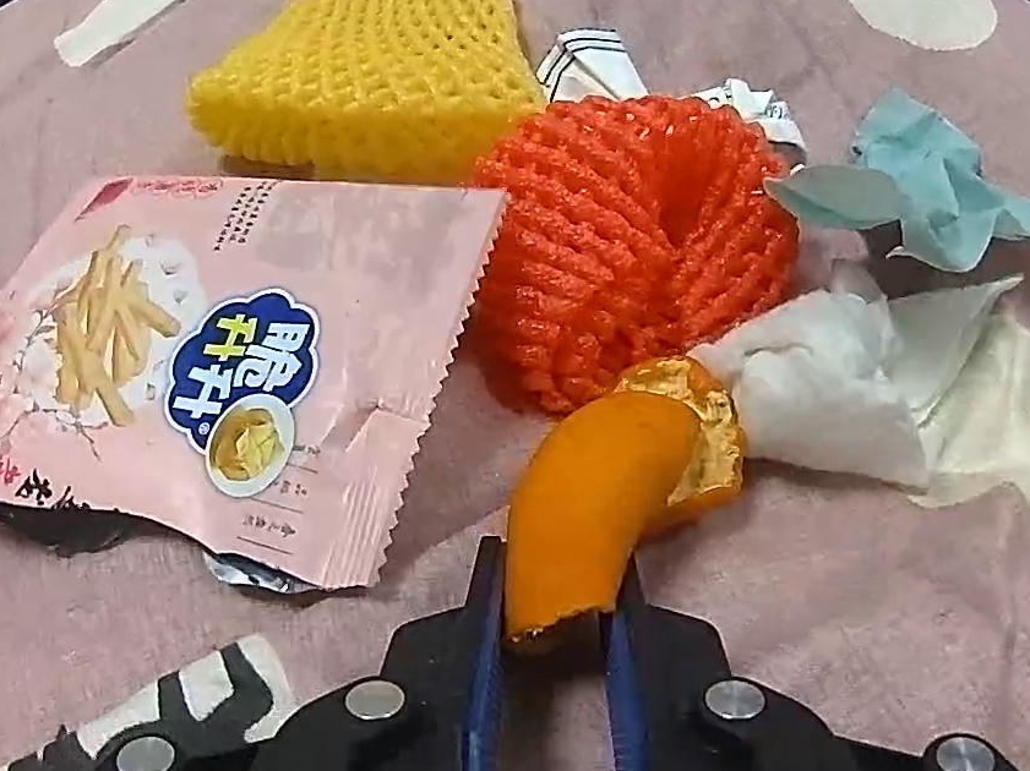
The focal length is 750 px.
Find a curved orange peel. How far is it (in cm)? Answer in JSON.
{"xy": [605, 471], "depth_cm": 11.6}
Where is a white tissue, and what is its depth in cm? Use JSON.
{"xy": [837, 382], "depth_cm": 14.5}
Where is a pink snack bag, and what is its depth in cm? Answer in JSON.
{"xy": [224, 360], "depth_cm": 14.2}
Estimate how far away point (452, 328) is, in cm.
14.7
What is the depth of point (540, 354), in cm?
16.0
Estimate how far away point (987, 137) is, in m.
0.20
